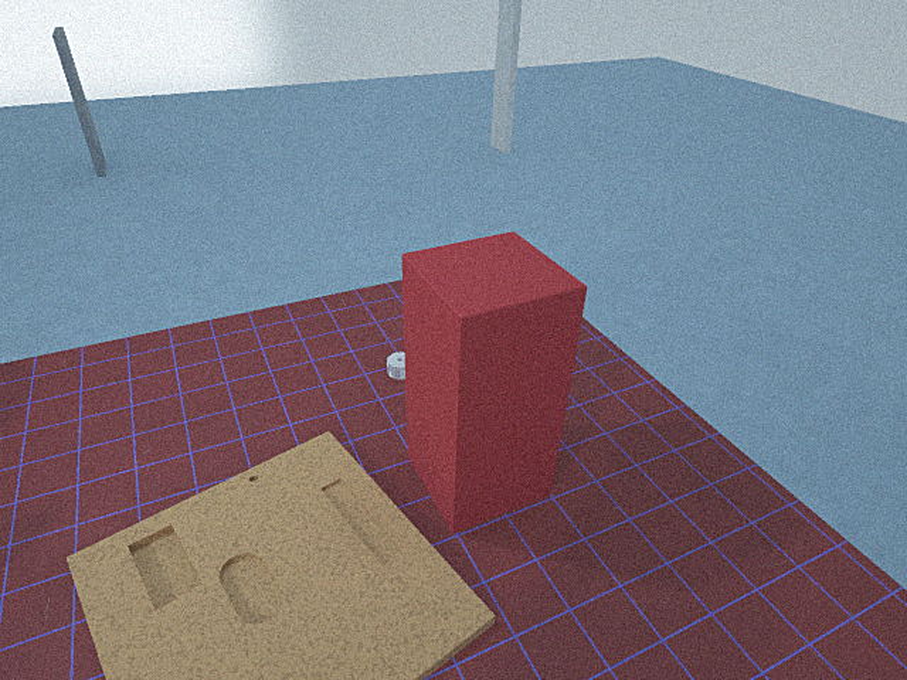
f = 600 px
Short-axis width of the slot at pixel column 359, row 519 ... 0.018 meters
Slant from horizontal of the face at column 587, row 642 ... 0 degrees
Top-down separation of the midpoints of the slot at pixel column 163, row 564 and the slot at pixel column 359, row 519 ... 0.138 meters
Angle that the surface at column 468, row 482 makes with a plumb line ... 0 degrees
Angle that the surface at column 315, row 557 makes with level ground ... 0 degrees
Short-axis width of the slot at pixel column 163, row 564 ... 0.031 meters
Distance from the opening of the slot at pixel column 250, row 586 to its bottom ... 0.005 meters
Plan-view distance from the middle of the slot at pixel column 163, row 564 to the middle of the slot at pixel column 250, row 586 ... 0.067 meters
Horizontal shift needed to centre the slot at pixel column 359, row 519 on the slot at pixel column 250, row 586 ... 0.088 meters
